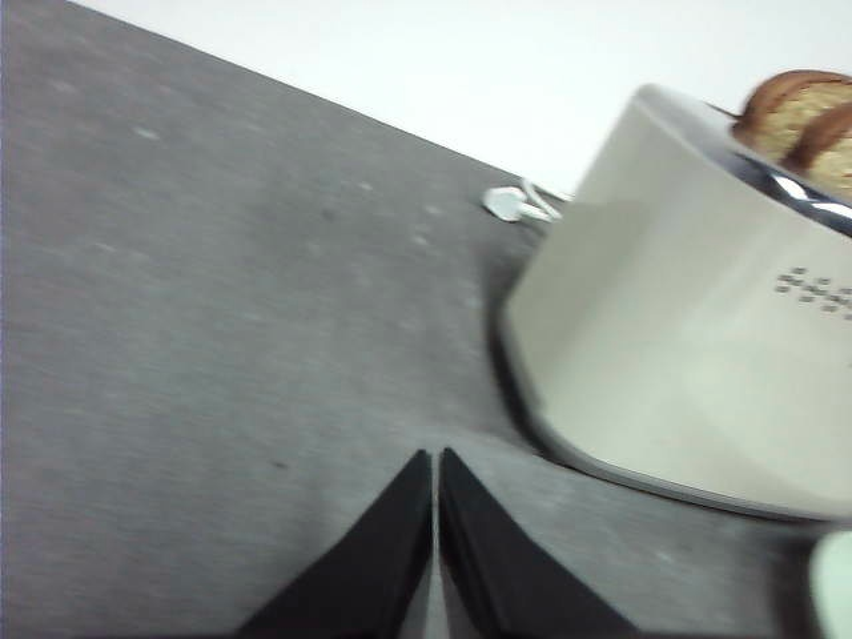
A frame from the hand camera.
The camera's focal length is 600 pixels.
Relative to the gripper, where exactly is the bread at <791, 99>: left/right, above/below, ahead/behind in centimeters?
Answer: right by 18.4 cm, up by 6.8 cm, forward by 23.2 cm
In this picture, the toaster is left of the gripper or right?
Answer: right
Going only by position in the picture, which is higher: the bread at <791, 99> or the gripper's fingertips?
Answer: the bread at <791, 99>
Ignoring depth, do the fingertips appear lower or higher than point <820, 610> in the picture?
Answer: higher
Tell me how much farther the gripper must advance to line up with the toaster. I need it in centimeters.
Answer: approx. 15.0 cm
